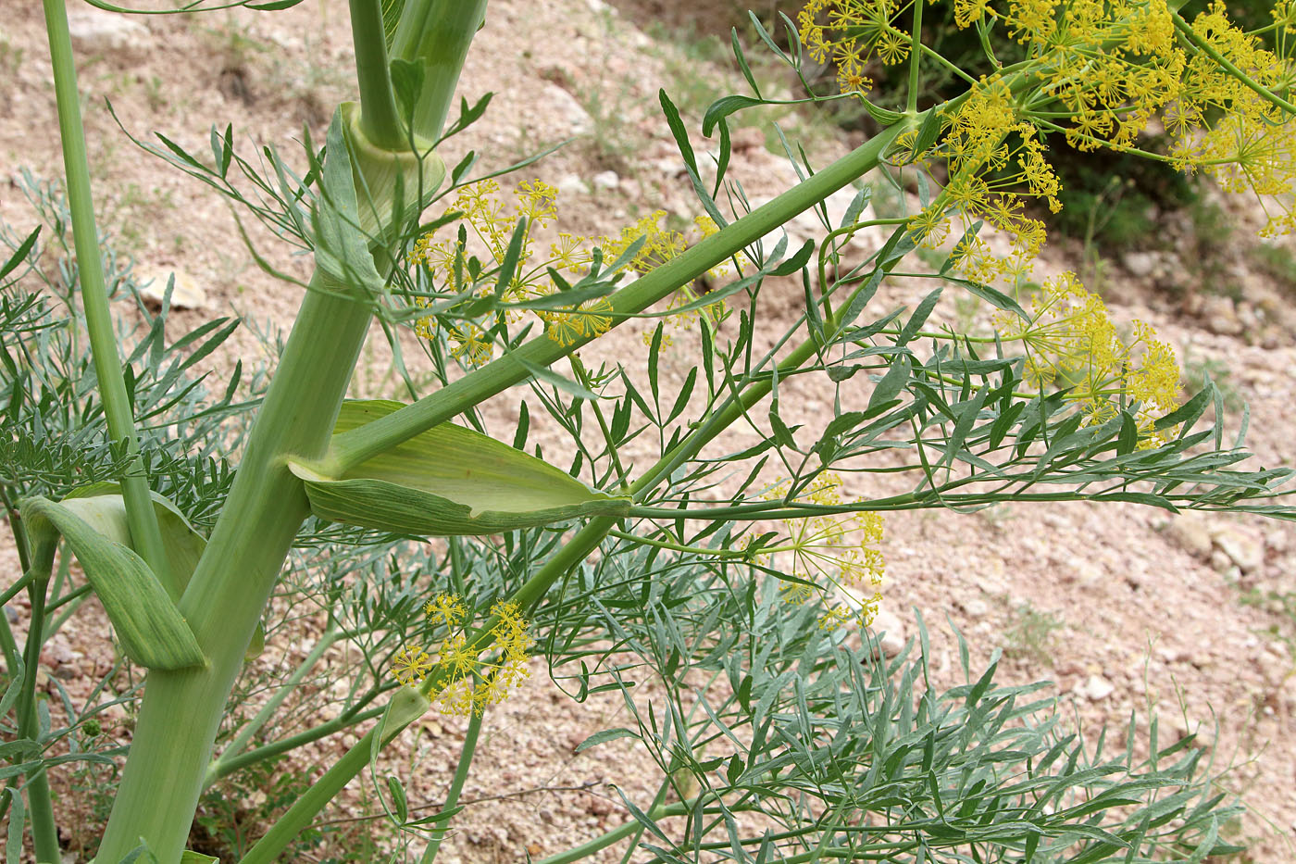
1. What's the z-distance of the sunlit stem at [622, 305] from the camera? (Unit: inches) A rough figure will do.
21 inches
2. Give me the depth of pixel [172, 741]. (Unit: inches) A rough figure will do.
23 inches
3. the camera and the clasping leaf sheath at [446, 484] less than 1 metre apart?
Yes
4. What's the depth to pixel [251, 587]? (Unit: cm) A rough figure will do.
57 centimetres
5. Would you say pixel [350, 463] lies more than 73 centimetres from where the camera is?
No
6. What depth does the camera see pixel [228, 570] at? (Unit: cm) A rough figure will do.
57 centimetres
